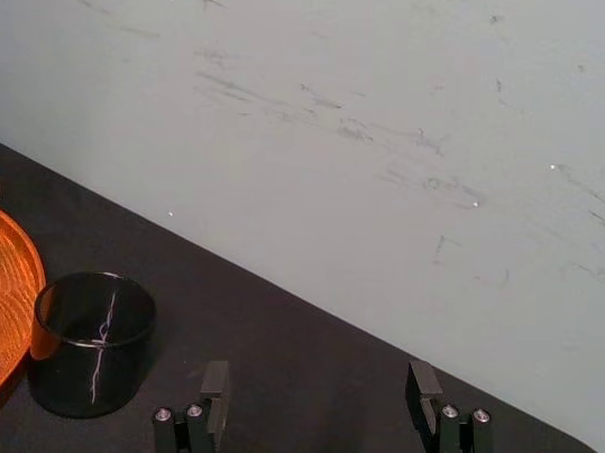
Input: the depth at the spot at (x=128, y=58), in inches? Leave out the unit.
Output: 16.8
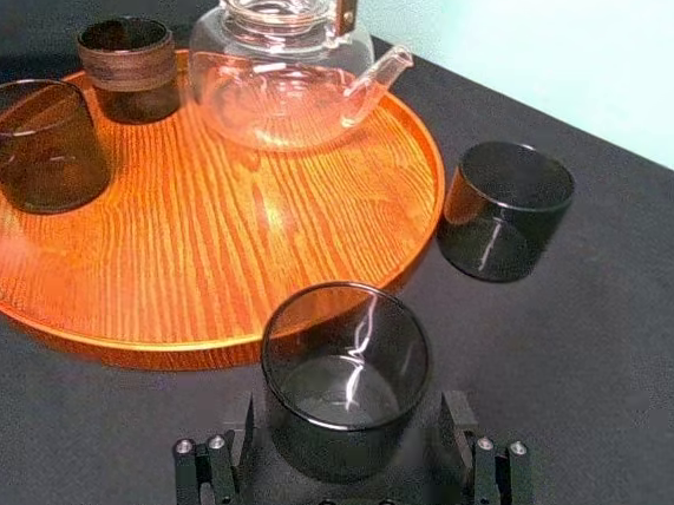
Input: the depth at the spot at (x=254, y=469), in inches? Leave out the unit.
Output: 7.8
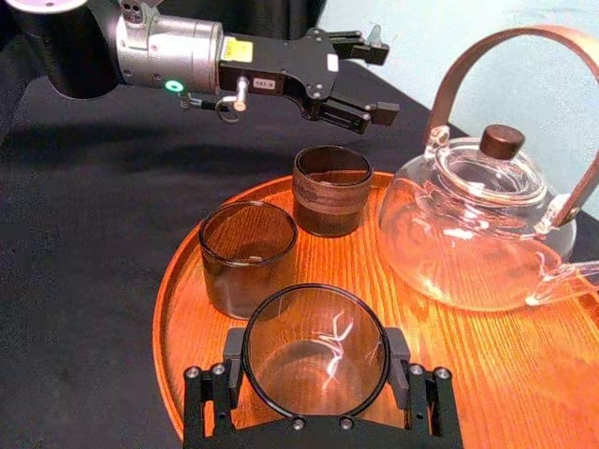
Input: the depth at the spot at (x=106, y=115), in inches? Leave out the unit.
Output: 20.5
